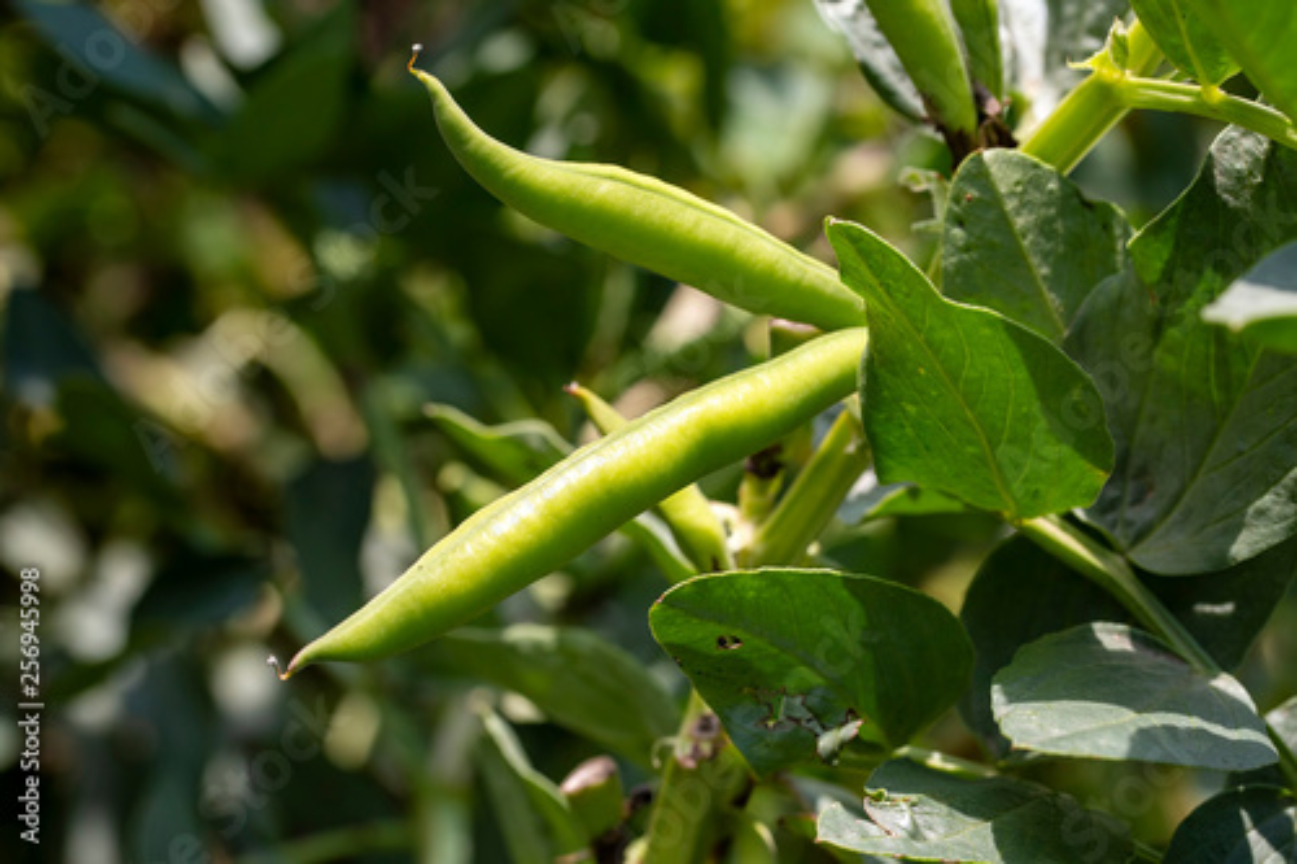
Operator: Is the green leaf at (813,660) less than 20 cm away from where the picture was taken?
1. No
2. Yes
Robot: 1. No
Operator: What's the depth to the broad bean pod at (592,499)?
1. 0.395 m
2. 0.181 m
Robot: 1. 0.395 m
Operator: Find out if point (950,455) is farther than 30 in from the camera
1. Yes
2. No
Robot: 2. No
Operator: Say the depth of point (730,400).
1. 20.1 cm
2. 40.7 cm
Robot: 2. 40.7 cm
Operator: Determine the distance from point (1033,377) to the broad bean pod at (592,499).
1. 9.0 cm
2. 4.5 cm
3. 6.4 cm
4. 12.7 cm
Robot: 1. 9.0 cm
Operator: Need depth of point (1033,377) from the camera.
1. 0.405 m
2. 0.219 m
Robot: 1. 0.405 m
